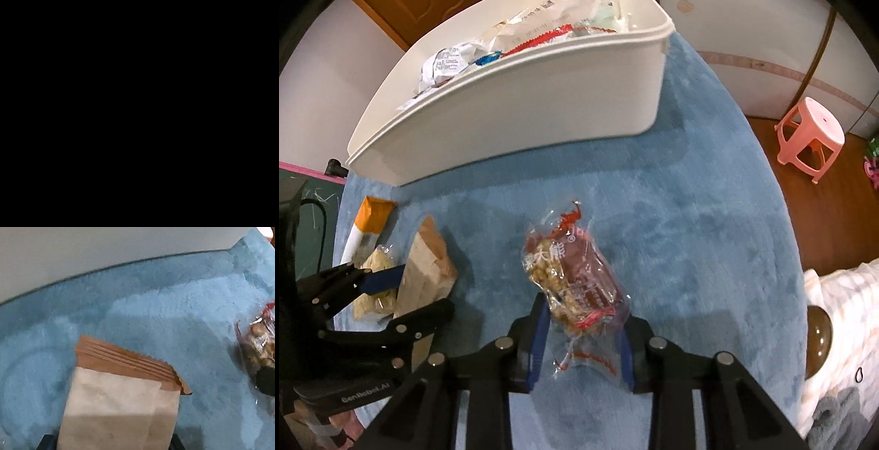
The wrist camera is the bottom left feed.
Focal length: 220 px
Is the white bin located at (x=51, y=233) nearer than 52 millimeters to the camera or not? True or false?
False.
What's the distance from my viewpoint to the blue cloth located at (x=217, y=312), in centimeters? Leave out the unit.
15.3
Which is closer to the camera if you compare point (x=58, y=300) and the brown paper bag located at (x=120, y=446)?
brown paper bag located at (x=120, y=446)
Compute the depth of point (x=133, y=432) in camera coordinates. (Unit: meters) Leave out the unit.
0.091
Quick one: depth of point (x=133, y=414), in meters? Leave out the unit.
0.093
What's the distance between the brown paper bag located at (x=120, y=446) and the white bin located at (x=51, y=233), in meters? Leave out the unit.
0.103
